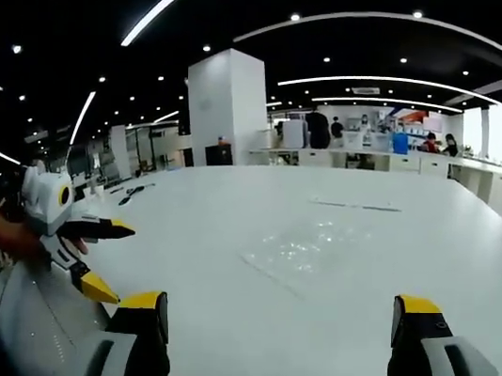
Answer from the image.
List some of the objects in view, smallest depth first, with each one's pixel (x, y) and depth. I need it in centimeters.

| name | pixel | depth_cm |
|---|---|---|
| white box | [435, 166] | 183.1 |
| blue container | [400, 140] | 201.5 |
| white box | [397, 163] | 203.9 |
| white box | [352, 140] | 221.4 |
| white box | [306, 157] | 245.1 |
| white box | [293, 137] | 248.3 |

